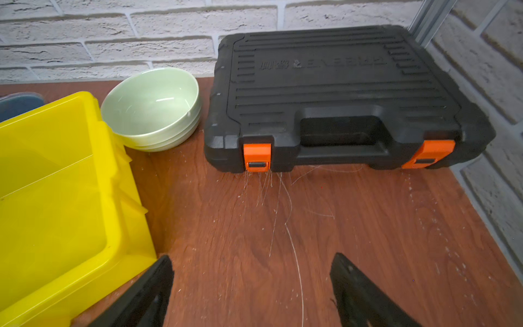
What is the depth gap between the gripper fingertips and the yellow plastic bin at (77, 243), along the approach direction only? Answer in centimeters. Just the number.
11.3

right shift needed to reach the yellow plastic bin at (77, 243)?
No

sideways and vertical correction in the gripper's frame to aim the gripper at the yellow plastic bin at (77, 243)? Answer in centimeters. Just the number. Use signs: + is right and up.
[-23.1, -11.7]

